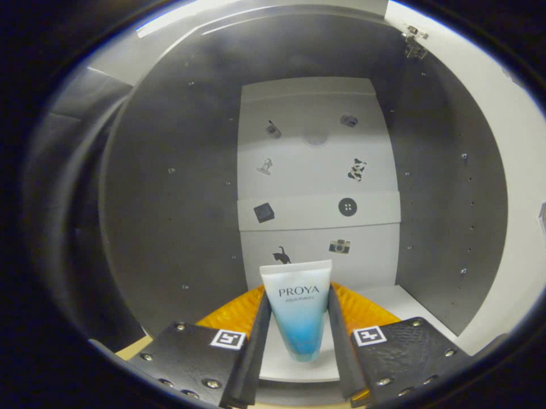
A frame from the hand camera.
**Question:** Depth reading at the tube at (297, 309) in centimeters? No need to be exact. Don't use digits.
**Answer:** eleven centimetres

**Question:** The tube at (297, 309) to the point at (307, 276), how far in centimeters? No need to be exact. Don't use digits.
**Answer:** three centimetres

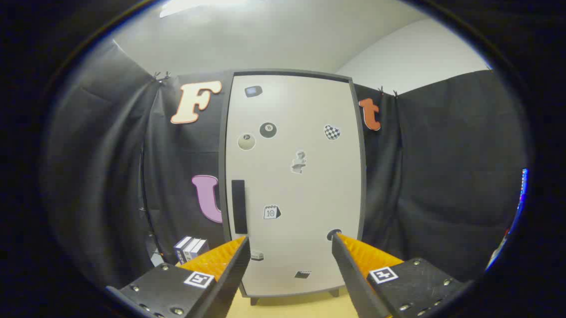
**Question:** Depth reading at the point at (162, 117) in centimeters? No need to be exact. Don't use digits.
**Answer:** seventy-three centimetres

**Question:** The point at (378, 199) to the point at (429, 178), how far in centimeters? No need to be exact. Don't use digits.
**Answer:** forty-one centimetres

